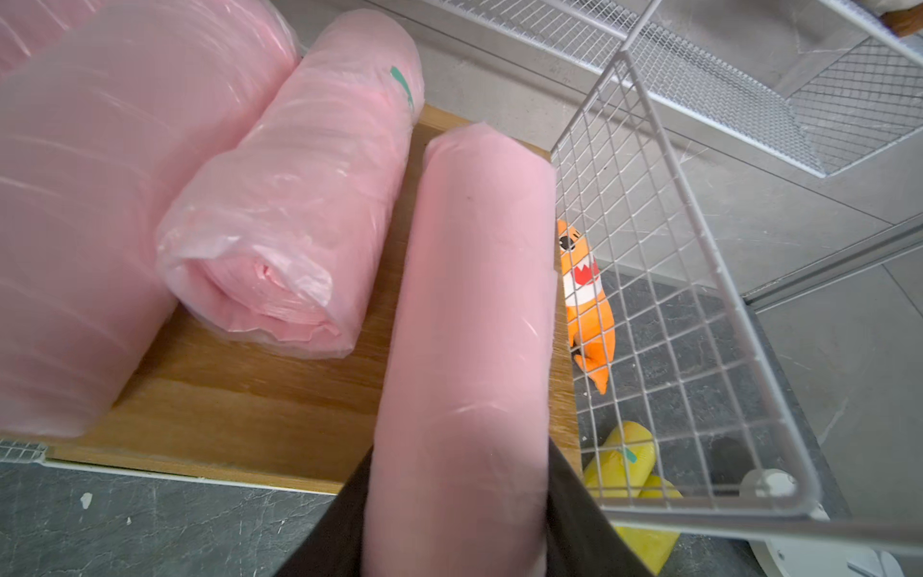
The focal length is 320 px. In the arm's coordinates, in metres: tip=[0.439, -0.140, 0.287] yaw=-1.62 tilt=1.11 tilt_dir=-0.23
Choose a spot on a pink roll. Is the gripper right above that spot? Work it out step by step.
Pink roll: pixel (274, 229)
Where the gripper would land: (461, 458)
Offset right in the image: about -0.059 m
Offset up in the image: about 0.039 m
Image right, in the arm's axes = (cos(yaw), sin(yaw)) = (cos(-1.62), sin(-1.62)) = (-0.049, -0.999)
Image up, in the arm's axes = (-sin(yaw), cos(yaw)) = (0.999, -0.049)
Move = offset right * image right + offset up * image up = -0.059 * (-0.049, -0.999) + 0.039 * (0.999, -0.049) = (0.042, 0.057) m
New position = tip + move = (0.439, -0.140) + (0.042, 0.057) = (0.481, -0.083) m
Distance to move = sqrt(0.042^2 + 0.057^2) = 0.071 m
Lined up (within 0.02 m)? 0.071 >= 0.02, so no
